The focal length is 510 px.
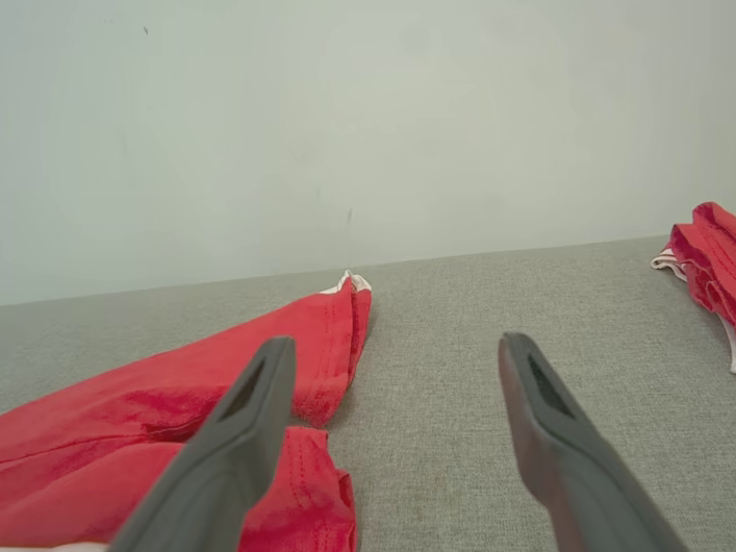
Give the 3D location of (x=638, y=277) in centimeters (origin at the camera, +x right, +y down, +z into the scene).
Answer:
(19.7, 0.1, 36.0)

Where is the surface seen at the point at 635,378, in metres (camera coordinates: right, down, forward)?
(0.141, 0.054, 0.260)

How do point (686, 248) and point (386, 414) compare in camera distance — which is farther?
point (686, 248)

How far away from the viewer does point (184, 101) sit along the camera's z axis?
626 mm

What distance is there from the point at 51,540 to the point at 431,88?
51.3cm

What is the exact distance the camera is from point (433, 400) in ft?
0.898

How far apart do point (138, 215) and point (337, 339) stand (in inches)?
19.42

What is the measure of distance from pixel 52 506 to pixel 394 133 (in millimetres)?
490

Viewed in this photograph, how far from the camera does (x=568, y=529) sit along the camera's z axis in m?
0.069

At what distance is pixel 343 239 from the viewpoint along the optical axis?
2.161 feet

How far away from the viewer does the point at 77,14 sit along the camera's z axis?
607 millimetres

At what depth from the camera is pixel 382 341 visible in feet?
1.100

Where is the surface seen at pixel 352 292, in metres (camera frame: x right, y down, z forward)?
(-0.011, 0.011, 0.350)

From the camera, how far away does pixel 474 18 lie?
0.527m

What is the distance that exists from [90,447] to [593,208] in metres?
0.541

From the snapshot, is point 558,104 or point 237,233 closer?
point 558,104

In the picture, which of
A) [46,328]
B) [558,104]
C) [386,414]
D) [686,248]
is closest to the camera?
[386,414]

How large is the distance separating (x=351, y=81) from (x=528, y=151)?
211 millimetres

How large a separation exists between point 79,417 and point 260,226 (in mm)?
452

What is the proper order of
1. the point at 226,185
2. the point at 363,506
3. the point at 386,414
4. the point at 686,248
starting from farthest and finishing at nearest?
1. the point at 226,185
2. the point at 686,248
3. the point at 386,414
4. the point at 363,506

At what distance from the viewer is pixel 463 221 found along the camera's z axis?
0.617m

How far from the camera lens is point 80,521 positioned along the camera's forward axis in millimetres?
195

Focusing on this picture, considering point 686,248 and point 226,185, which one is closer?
point 686,248
